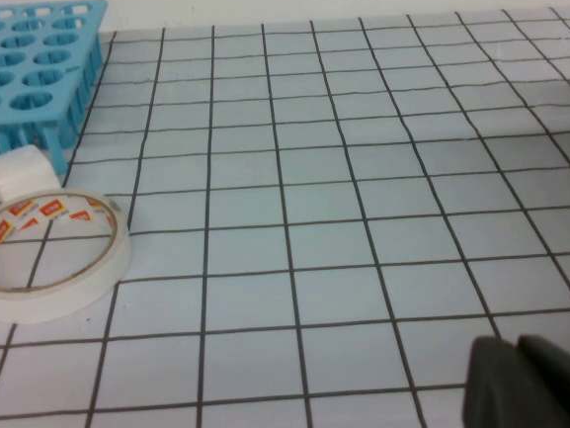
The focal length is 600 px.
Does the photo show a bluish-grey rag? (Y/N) N
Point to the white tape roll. (40, 257)
